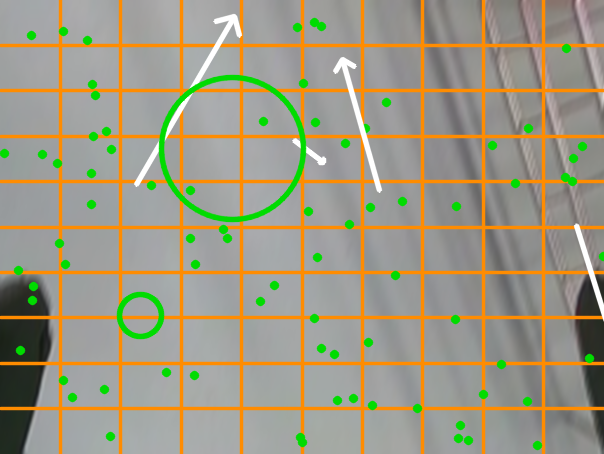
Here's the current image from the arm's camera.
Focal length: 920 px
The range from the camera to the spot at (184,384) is 30.7 centimetres.
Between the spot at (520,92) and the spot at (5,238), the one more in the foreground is the spot at (5,238).
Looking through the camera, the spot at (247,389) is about 31.6 centimetres away.
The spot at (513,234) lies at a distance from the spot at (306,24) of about 11.7 centimetres.
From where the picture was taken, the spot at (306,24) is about 31.7 centimetres away.
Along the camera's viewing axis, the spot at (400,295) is 33.9 centimetres out.
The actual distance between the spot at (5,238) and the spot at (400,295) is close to 14.1 centimetres.
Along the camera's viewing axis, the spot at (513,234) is 35.8 centimetres out.
